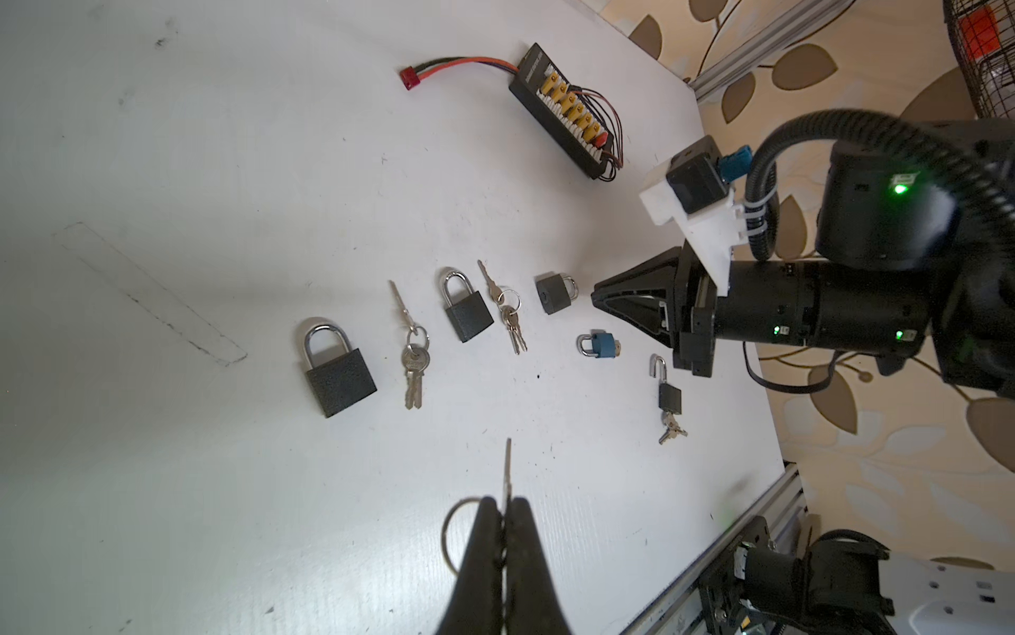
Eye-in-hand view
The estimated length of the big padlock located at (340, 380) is 0.051 meters.
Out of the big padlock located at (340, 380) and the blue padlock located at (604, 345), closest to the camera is the big padlock.
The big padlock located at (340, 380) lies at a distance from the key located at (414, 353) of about 0.053 meters.
